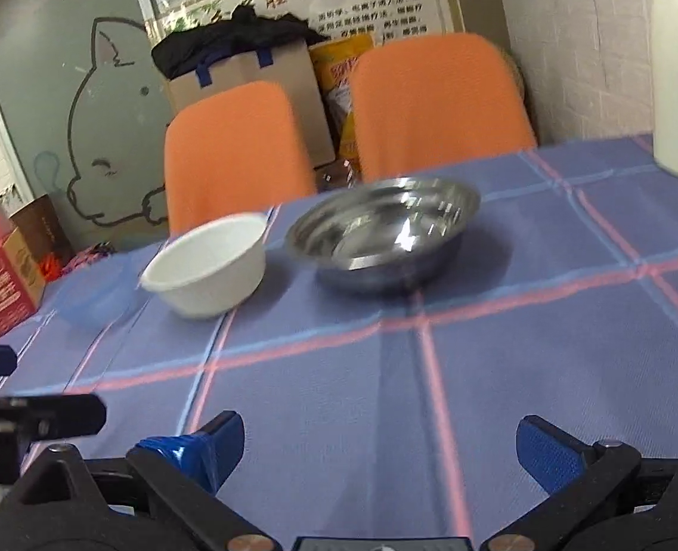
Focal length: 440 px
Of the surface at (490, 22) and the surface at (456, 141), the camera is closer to the surface at (456, 141).
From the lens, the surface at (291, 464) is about 20.6cm away.
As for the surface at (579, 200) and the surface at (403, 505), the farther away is the surface at (579, 200).
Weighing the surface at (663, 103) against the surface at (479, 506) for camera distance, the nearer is the surface at (479, 506).
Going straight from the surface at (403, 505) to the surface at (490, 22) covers 138.9cm.
